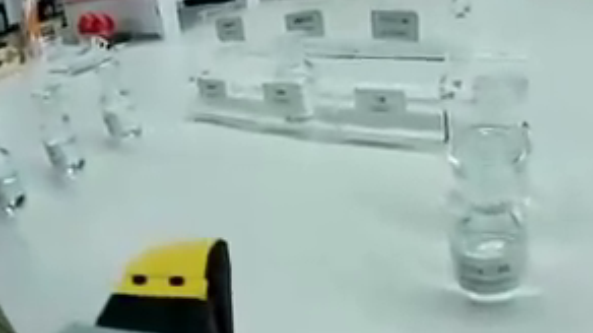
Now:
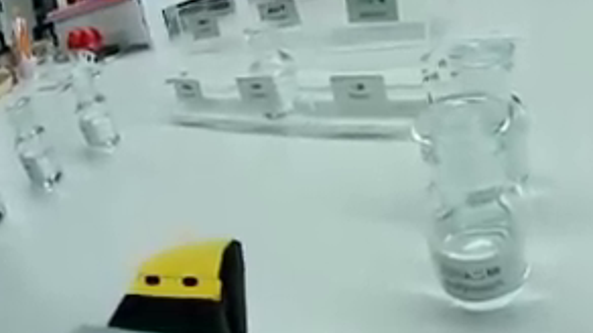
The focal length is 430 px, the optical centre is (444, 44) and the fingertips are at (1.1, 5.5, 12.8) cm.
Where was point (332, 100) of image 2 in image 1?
[353, 109]
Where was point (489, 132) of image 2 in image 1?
[510, 159]
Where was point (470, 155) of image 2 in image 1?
[493, 175]
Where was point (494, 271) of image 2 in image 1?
[504, 268]
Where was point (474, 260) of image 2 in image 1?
[486, 259]
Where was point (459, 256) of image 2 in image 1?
[474, 255]
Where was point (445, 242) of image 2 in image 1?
[463, 243]
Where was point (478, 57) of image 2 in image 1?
[497, 88]
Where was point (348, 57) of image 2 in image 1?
[369, 69]
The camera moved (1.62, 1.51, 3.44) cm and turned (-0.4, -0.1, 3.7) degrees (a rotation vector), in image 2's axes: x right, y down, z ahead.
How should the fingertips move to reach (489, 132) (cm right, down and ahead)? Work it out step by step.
Same point in image 1: (510, 159)
Lens distortion: small
Corrected for the turn = (510, 159) rotated by (0.4, 0.1, -3.7) degrees = (518, 151)
Disparity in x = 518 - 489 = 29 px
Pixels from centre = 518 - 444 = 74 px
Depth = (focal length * move right - pixels from centre * move ahead) / disparity = (430 * 1.62 - 74 * 3.44) / 29 = (696.6 - 254.56) / 29 = 442.04 / 29 = 15.2 cm
Right of the camera = (x - centre x) * depth / focal length = (489 - 444) * 15.2 / 430 = 1.6 cm
Down from the camera = (y - centre y) * depth / focal length = (132 - 44) * 15.2 / 430 = 3.1 cm
From the fingertips = (right, down, depth) - fingertips = (1.6, 3.1, 15.2) - (1.1, 5.5, 12.8) = (0.5, -2.4, 2.4) cm
Would closing now pinch that exact spot? no
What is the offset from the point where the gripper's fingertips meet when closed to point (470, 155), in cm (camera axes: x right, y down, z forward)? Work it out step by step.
Same point in image 1: (493, 175)
Lens distortion: small
Corrected for the turn = (493, 175) rotated by (0.4, 0.1, -3.7) degrees = (502, 168)
Disparity in x = 502 - 470 = 32 px
Pixels from centre = 502 - 444 = 58 px
Depth = (focal length * move right - pixels from centre * move ahead) / disparity = (430 * 1.62 - 58 * 3.44) / 32 = (696.6 - 199.52) / 32 = 497.08 / 32 = 15.5 cm
Right of the camera = (x - centre x) * depth / focal length = (470 - 444) * 15.5 / 430 = 0.9 cm
Down from the camera = (y - centre y) * depth / focal length = (155 - 44) * 15.5 / 430 = 4.0 cm
From the fingertips = (right, down, depth) - fingertips = (0.9, 4.0, 15.5) - (1.1, 5.5, 12.8) = (-0.2, -1.5, 2.7) cm
Would closing now pinch that exact spot? no
